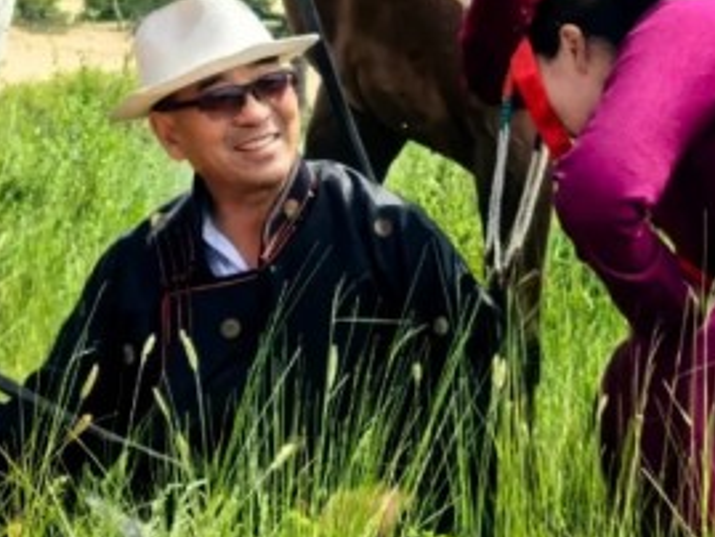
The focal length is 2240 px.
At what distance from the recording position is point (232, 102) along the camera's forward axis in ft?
12.6

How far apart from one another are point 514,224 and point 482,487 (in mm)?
1347

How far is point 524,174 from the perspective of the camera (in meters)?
5.21

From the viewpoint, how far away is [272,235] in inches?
155

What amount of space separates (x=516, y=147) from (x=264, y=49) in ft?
4.82

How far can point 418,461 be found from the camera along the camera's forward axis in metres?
3.80

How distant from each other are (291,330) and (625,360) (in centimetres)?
59

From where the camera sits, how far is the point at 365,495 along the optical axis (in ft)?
11.9

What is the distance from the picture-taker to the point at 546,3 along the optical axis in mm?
3814

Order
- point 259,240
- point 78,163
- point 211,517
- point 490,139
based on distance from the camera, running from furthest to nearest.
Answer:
1. point 78,163
2. point 490,139
3. point 259,240
4. point 211,517

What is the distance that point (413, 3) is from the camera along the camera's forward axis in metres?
5.23

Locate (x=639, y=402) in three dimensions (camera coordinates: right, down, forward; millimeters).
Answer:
(460, 219, 3680)

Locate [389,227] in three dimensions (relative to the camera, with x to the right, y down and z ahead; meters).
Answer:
(0.06, -0.07, 3.99)

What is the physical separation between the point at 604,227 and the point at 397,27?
1850 mm

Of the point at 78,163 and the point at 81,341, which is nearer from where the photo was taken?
the point at 81,341

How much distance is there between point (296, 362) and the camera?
3.90 meters

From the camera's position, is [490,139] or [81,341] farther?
[490,139]

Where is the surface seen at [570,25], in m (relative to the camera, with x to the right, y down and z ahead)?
(0.36, -0.41, 3.79)

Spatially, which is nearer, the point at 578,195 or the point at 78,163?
the point at 578,195

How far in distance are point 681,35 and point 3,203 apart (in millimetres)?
5042

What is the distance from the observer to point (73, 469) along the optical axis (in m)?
3.99

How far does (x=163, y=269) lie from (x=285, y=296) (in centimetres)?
24

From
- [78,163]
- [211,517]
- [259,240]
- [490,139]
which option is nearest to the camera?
[211,517]
